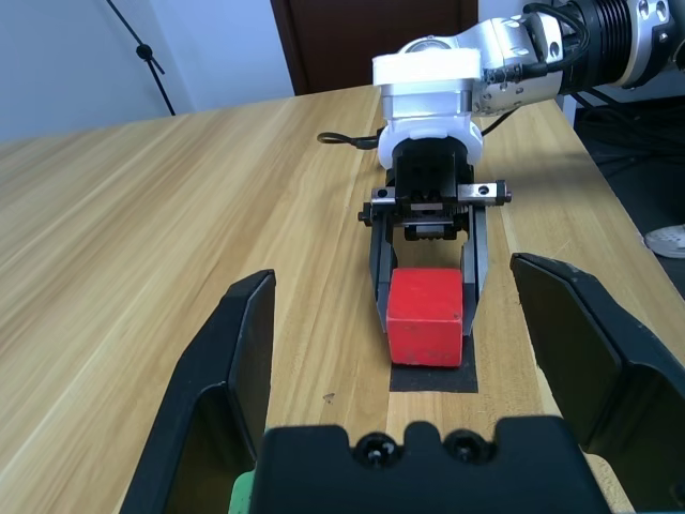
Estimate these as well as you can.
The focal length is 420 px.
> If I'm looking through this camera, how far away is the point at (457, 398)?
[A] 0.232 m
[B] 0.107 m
A
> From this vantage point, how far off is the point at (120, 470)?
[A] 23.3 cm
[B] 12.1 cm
A
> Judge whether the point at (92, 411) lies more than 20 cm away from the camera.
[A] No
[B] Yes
B
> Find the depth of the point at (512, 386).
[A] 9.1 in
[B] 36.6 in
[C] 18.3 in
A
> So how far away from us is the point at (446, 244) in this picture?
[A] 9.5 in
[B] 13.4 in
B
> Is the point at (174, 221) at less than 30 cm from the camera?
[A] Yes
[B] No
B
